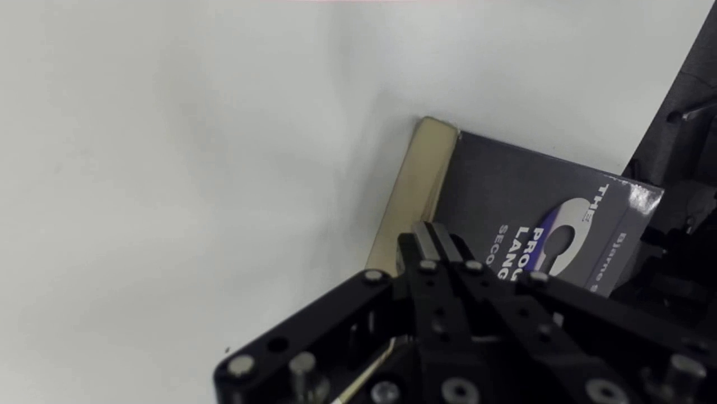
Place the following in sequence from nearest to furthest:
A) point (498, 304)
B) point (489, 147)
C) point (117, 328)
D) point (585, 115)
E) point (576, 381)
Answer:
point (576, 381) < point (498, 304) < point (117, 328) < point (489, 147) < point (585, 115)

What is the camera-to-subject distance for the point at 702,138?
210.2 cm

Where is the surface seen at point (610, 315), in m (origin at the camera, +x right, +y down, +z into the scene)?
(0.069, 0.030, 0.103)

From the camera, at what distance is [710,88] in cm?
191.9

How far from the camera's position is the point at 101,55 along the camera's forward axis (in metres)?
0.113

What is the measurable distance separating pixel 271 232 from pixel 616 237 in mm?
242

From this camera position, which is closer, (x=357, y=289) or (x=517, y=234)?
(x=357, y=289)

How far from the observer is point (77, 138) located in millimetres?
118

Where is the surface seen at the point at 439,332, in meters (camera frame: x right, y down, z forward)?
(0.020, 0.030, 0.087)

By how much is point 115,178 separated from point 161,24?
0.052 metres

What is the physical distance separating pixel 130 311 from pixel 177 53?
0.324 feet

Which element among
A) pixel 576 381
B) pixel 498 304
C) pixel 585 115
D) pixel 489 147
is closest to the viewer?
pixel 576 381

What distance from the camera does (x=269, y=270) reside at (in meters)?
0.173

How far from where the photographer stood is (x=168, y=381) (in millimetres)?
170

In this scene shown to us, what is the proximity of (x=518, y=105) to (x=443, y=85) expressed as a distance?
0.057 m

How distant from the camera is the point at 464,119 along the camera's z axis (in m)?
0.195

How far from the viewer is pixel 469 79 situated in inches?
7.31

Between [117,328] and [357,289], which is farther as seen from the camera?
[117,328]

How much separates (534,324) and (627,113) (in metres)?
0.248

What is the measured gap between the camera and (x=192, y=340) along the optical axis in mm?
168

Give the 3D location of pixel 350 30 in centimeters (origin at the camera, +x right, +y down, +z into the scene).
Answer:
(-0.1, -6.5, 14.7)

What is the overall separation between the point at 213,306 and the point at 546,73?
208 mm
